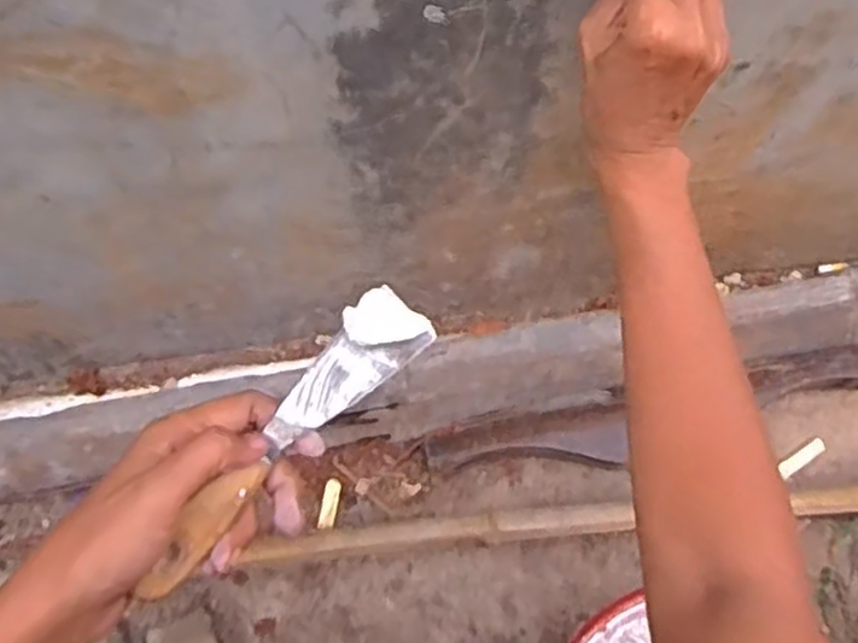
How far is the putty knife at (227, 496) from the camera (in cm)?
37.8
